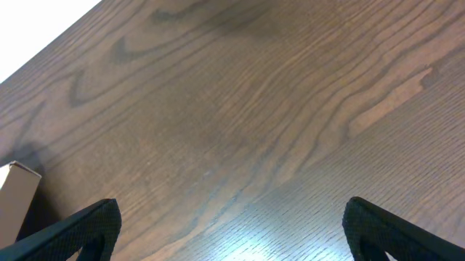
fingertip approach distance the box at column 19, row 180:
17cm.
the box at column 19, row 180 side relative to gripper (left/right):
Left.
